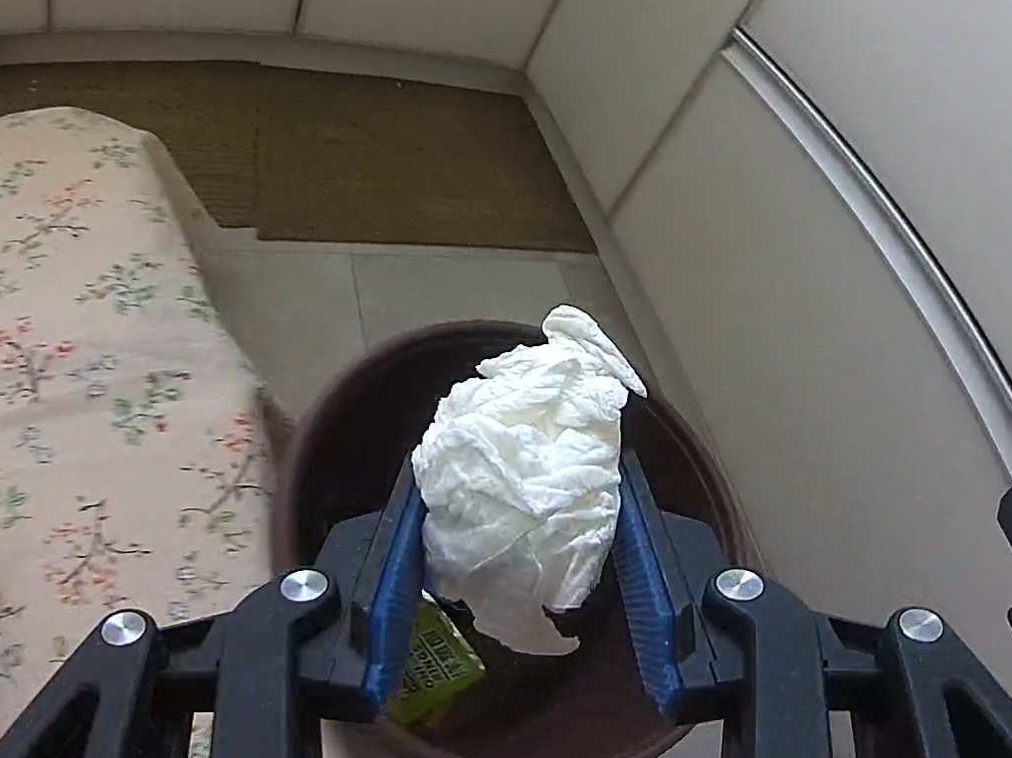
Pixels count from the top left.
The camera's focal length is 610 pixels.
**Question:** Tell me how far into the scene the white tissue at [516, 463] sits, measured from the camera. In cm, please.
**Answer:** 9.8 centimeters

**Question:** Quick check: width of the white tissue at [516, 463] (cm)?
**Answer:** 3.5 centimeters

